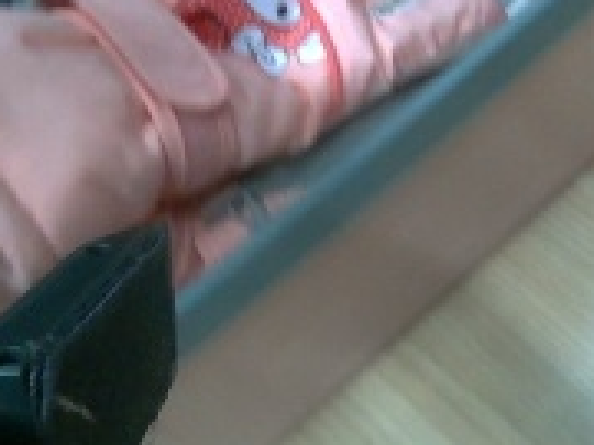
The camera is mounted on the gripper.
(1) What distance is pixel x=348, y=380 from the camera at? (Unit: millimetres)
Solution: From the viewpoint of this photo, pixel x=348, y=380 is 232 mm away.
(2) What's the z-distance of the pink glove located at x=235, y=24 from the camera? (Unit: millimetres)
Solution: Relative to the camera, the pink glove located at x=235, y=24 sits at a depth of 204 mm.
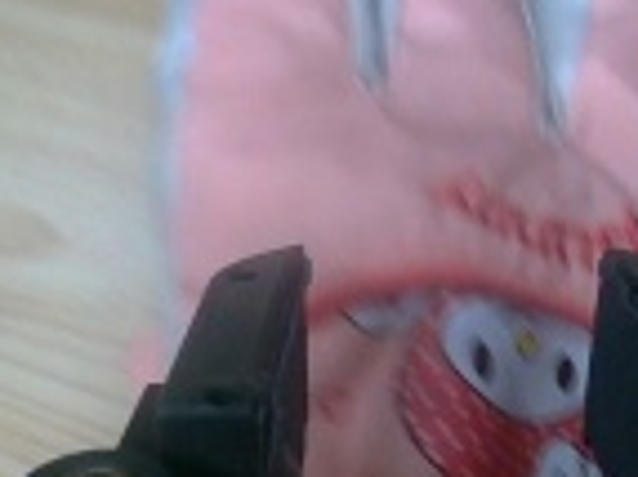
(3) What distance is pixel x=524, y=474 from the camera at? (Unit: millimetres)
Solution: From the viewpoint of this photo, pixel x=524, y=474 is 100 mm away.
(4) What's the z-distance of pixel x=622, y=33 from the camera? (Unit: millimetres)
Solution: Relative to the camera, pixel x=622, y=33 sits at a depth of 152 mm.
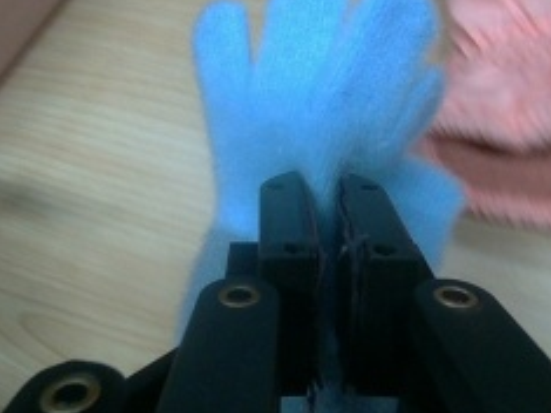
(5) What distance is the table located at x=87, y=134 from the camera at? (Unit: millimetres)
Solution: From the viewpoint of this photo, the table located at x=87, y=134 is 252 mm away.
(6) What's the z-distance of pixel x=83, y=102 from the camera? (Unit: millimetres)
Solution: Relative to the camera, pixel x=83, y=102 sits at a depth of 263 mm.
